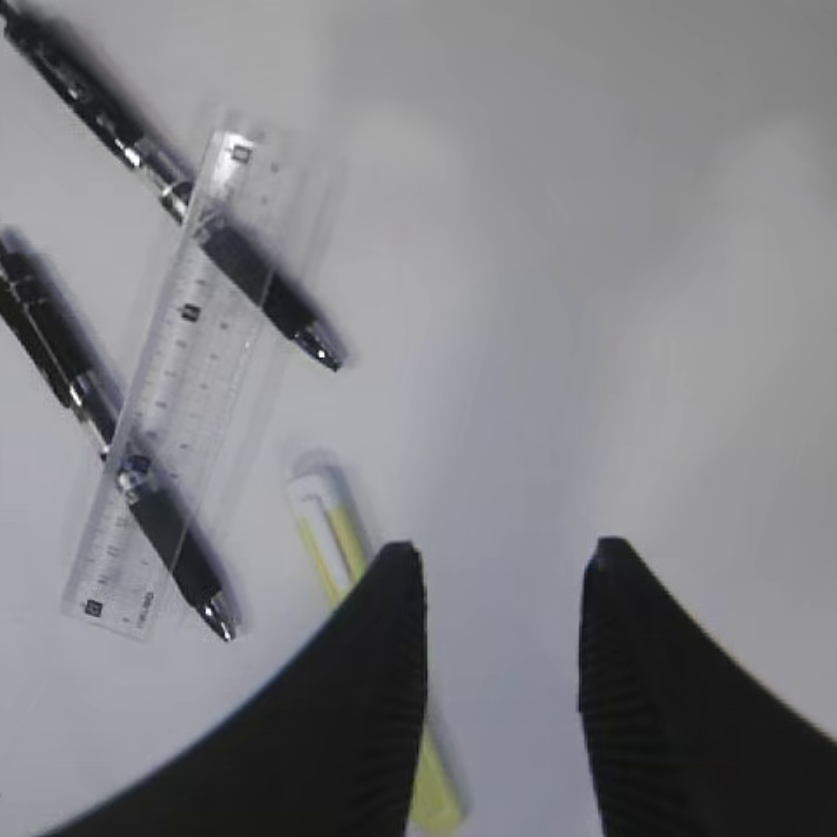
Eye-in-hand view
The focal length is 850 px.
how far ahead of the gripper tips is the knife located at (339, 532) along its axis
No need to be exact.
About 13 centimetres.
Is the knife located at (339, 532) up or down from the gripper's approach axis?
Down.
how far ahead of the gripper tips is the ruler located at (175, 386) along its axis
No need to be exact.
About 15 centimetres.
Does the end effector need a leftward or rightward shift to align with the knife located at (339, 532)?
Left.
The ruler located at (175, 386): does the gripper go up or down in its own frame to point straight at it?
Down.
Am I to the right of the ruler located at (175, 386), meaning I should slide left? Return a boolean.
True
